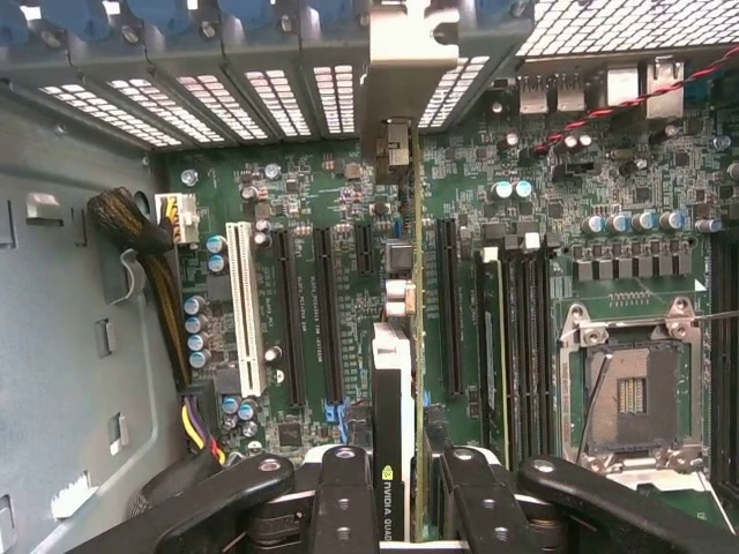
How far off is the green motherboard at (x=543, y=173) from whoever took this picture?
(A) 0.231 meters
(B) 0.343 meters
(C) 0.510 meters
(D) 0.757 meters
(A)

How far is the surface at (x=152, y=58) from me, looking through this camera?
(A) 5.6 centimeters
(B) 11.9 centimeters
(B)

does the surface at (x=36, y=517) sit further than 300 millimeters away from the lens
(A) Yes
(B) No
(B)

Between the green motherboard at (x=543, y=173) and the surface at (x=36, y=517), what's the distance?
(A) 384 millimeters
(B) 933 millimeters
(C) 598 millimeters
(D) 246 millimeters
(D)

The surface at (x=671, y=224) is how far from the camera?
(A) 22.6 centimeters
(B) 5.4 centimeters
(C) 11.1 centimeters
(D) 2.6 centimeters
(A)

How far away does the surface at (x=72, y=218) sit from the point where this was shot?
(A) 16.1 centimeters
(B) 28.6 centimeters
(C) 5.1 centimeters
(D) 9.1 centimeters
(A)

